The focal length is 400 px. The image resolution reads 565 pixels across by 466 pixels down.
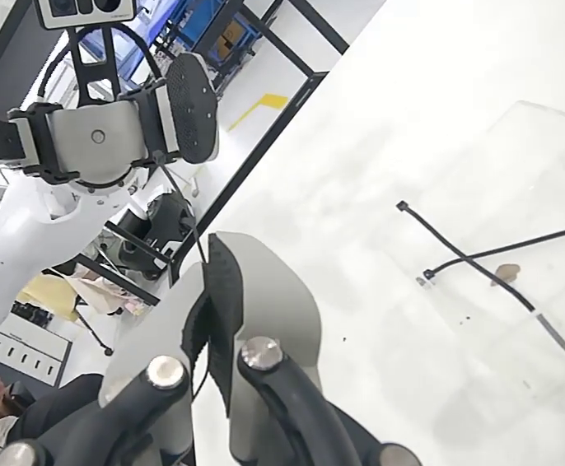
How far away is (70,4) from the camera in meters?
0.25

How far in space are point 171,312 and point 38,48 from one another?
0.88m

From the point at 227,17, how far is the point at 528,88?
696mm

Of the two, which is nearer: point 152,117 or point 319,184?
point 152,117

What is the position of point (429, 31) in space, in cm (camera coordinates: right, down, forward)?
(14.2, -19.2, 40.7)

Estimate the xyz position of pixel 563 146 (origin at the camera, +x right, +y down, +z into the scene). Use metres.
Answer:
(0.150, -0.045, 0.230)

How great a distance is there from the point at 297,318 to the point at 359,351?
0.18m

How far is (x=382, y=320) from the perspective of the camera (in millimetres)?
259

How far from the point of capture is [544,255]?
8.16 inches

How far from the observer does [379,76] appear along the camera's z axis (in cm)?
43.6

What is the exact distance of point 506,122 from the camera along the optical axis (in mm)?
270

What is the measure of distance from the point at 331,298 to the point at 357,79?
28.2 cm

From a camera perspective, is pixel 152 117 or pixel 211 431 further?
pixel 211 431

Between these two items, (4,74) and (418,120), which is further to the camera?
(4,74)

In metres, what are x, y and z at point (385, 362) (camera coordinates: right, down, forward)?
(0.059, 0.077, 0.240)

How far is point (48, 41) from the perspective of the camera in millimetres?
776

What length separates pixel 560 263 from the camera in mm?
199

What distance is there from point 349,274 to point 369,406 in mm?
98

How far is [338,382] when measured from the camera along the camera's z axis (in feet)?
0.84

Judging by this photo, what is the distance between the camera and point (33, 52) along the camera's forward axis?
731 millimetres

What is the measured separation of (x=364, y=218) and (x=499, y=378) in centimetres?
15.9

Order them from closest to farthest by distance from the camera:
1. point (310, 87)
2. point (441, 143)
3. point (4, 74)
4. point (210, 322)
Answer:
point (210, 322), point (441, 143), point (4, 74), point (310, 87)

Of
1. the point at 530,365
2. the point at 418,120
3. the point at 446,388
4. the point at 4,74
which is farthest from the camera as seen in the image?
the point at 4,74
